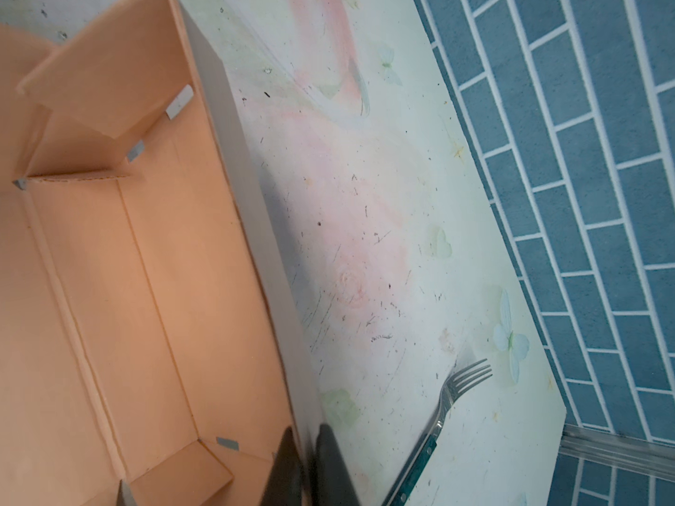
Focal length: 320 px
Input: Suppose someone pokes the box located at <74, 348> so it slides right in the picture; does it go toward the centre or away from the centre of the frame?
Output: toward the centre
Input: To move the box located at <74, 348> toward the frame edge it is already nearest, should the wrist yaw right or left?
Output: right
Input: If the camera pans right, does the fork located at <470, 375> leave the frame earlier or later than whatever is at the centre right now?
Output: later
